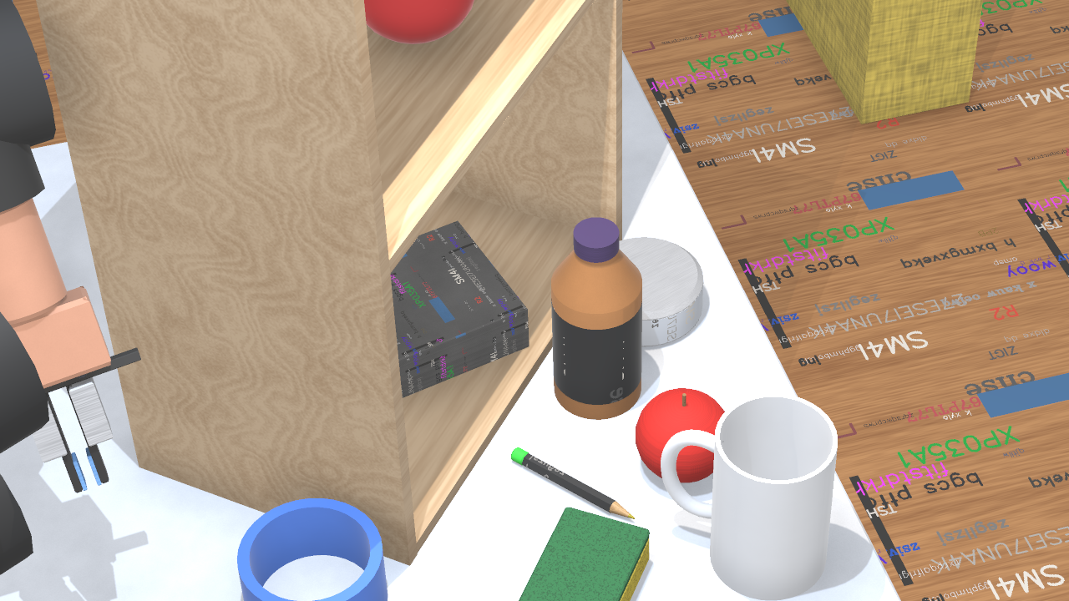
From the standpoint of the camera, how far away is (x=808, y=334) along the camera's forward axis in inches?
100.19

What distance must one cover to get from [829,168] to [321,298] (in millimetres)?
1500

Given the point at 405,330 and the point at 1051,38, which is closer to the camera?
the point at 405,330

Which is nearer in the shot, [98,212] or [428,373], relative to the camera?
[98,212]

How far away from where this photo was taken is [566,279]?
1.501 m

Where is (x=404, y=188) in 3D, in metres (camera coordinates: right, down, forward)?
(-0.077, -0.067, 1.347)

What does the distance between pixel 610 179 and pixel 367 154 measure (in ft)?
1.421

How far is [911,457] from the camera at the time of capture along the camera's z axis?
2409mm

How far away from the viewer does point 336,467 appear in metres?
1.441

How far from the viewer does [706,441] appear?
1.420 metres

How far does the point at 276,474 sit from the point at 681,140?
1393 mm

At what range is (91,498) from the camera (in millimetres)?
1526

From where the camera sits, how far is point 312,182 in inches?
49.97

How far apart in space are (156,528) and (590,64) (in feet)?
1.421

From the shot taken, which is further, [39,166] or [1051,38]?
[1051,38]

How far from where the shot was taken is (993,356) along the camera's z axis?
8.243 feet

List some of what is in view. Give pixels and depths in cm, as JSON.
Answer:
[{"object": "bottle", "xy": [596, 325], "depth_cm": 150.2}, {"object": "pencil", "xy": [569, 482], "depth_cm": 151.4}]

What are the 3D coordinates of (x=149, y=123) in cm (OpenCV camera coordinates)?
(-22.0, -10.1, 129.9)
